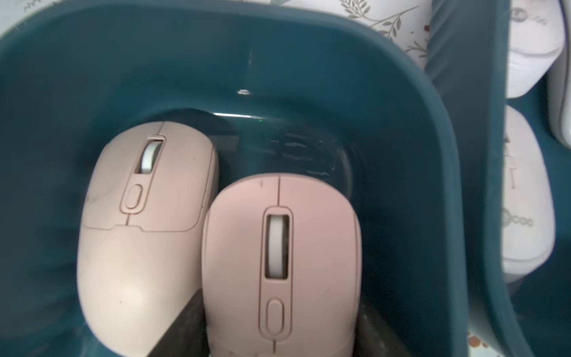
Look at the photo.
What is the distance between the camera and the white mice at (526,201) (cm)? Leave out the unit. 11.3
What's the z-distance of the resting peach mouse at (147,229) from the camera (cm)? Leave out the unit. 9.5
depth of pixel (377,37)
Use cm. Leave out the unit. 8.3
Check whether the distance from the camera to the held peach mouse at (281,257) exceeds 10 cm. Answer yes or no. No
